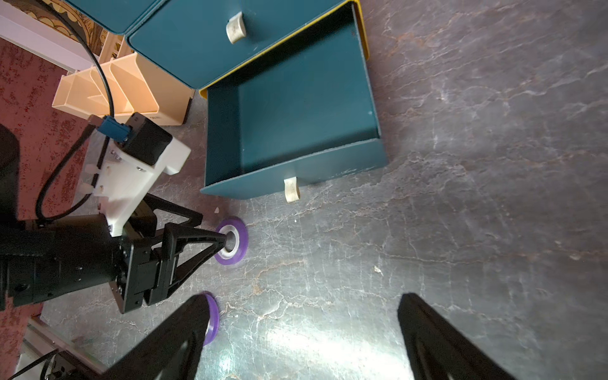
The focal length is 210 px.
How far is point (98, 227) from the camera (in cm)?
17.5
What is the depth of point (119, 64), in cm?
34.3
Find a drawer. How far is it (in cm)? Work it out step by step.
Location: (294, 119)
Edges: (208, 119), (370, 86)
Size in pixels = √((370 - 208)² + (119 - 86)²) = 165 px
Physical size ≈ 18.9 cm
Depth = focal length · physical size / size in pixels = 210 · 18.9 / 165 = 24.1 cm
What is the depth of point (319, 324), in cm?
20.8
